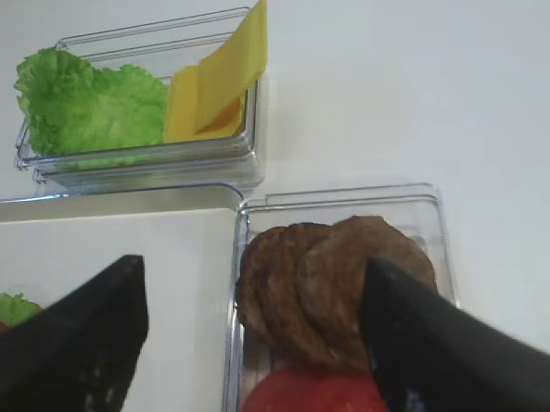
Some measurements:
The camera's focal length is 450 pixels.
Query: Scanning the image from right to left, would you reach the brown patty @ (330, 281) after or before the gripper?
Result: before
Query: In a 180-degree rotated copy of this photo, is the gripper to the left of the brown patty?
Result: no
